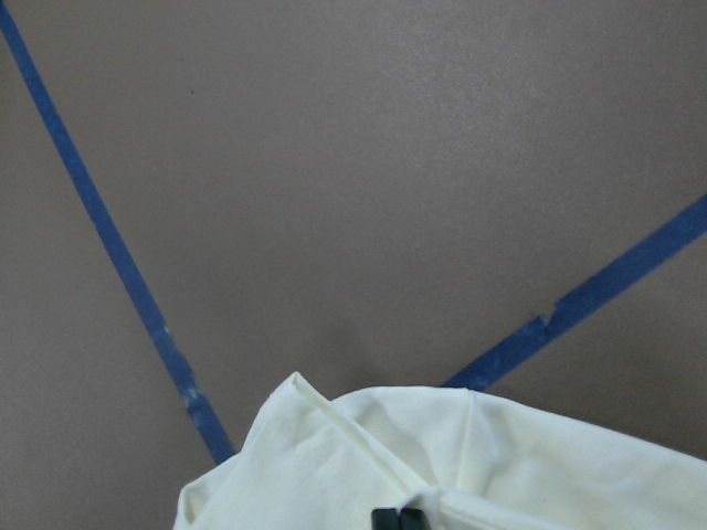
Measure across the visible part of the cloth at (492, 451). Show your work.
Physical size ≈ 14.7 cm
Edge pixels: (242, 451), (673, 451)
Apparent size = 673 - 242 = 431 px
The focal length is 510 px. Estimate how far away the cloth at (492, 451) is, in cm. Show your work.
Depth = focal length · physical size / apparent size = 510 · 14.7 / 431 = 17.4 cm
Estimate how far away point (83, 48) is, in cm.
28.8
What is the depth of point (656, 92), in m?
0.185
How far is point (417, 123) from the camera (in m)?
0.213
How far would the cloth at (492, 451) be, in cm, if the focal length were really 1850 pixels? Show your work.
Depth = focal length · physical size / apparent size = 1850 · 14.7 / 431 = 63.1 cm
